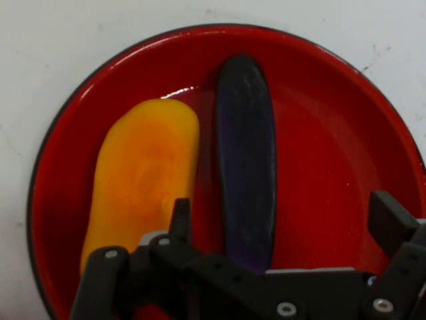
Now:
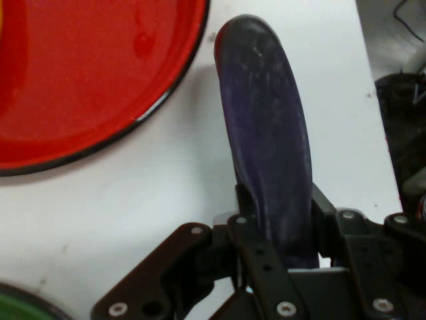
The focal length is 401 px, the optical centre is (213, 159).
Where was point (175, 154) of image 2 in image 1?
out of view
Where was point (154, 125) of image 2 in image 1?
out of view
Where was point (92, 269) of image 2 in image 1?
out of view
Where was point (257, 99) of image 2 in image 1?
moved
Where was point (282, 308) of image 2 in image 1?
on the gripper
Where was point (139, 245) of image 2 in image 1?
out of view
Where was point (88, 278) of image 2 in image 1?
out of view
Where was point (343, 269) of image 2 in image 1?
on the gripper
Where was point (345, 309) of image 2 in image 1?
on the gripper
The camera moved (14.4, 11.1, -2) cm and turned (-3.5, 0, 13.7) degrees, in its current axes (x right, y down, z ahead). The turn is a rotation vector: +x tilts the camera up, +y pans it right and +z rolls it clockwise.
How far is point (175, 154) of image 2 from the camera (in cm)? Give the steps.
In image 1: out of view, so can't triangulate
Depth: about 27.8 cm
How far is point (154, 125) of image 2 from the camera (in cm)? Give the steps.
In image 1: out of view, so can't triangulate
Depth: about 28.5 cm
